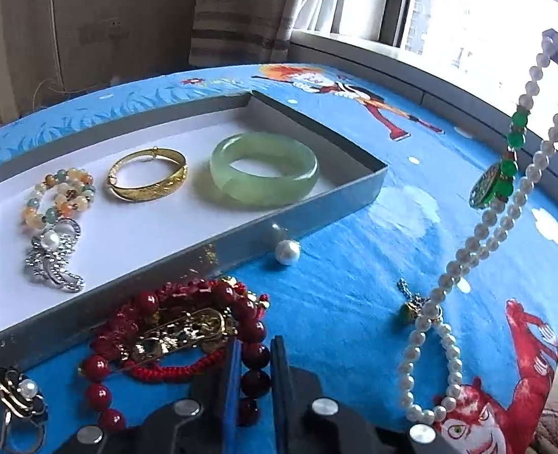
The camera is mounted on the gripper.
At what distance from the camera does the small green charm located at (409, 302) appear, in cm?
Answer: 16
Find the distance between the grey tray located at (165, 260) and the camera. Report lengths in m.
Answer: 0.13
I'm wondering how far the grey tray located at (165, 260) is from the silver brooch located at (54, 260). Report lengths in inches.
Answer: 3
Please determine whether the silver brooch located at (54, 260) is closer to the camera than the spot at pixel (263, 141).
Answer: Yes
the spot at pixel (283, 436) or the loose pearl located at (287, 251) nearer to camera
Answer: spot at pixel (283, 436)
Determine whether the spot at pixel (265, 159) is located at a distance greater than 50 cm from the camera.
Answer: No
